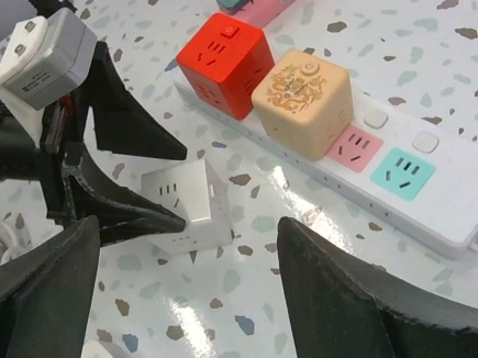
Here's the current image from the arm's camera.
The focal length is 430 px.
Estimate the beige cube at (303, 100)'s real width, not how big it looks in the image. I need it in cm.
Around 7.4 centimetres, I'd say.

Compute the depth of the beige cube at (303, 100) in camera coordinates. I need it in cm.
The depth is 30.9 centimetres.

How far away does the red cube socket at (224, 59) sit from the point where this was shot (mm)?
Depth: 354 millimetres.

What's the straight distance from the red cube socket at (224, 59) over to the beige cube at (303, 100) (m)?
About 0.081 metres apart.

